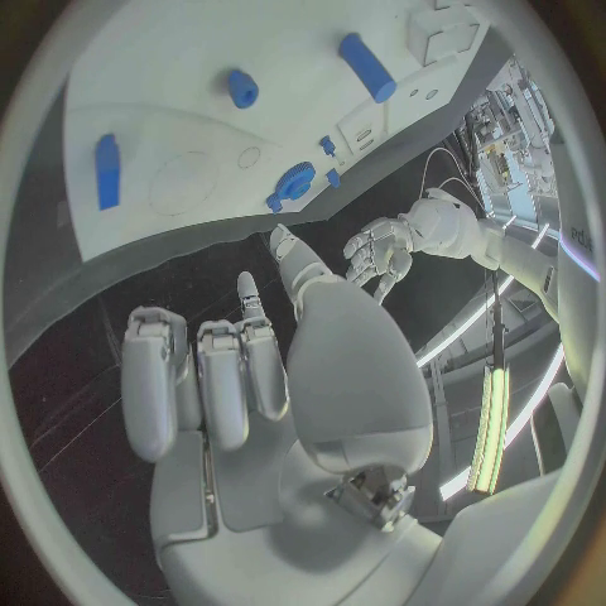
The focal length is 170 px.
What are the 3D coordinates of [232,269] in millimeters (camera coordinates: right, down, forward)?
(-295, -120, 738)

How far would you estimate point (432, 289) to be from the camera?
1.039m

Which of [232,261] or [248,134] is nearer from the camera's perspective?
[248,134]

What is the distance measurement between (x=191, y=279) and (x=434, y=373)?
2940 millimetres

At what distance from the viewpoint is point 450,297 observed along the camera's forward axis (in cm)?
105.1

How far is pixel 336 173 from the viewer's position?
274mm

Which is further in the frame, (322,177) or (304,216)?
(304,216)

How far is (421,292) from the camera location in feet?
3.422

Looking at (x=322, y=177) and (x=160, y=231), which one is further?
(x=322, y=177)

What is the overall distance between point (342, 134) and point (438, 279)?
1.315 m

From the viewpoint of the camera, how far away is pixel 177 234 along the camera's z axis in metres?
0.165

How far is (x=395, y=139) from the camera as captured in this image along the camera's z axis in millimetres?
260

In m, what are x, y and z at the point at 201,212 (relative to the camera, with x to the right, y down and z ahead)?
(-0.108, -0.081, 0.163)

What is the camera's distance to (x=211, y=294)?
686mm

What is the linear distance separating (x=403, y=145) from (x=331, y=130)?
1.027 feet

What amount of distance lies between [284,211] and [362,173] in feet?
0.808

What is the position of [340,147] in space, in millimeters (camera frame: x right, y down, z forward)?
(63, -186, 210)

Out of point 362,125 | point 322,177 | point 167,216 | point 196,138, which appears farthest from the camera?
point 322,177

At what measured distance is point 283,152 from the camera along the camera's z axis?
15.9 cm

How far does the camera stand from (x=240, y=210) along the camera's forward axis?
221 mm

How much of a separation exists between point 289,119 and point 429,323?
146.4 cm

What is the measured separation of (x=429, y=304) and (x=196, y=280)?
148.7 centimetres

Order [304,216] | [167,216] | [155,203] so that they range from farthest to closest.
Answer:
[304,216] → [167,216] → [155,203]
